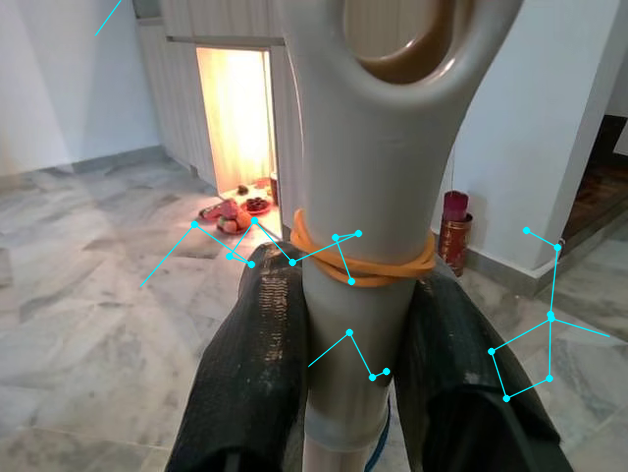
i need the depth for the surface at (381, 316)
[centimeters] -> 6.8 centimetres.
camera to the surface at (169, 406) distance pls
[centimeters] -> 101.8 centimetres.
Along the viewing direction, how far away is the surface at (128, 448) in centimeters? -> 92.8 centimetres.
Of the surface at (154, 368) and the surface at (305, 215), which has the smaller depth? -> The surface at (305, 215).
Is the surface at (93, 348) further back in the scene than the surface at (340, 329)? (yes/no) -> Yes.
